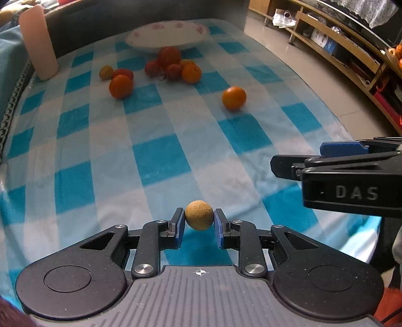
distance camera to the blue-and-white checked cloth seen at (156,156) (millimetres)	212
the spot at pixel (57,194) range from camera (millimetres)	176
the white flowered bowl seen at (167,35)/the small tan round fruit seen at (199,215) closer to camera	small tan round fruit
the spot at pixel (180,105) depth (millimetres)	253
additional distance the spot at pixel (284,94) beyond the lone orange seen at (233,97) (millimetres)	44
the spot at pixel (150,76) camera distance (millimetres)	284
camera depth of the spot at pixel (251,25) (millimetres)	1300
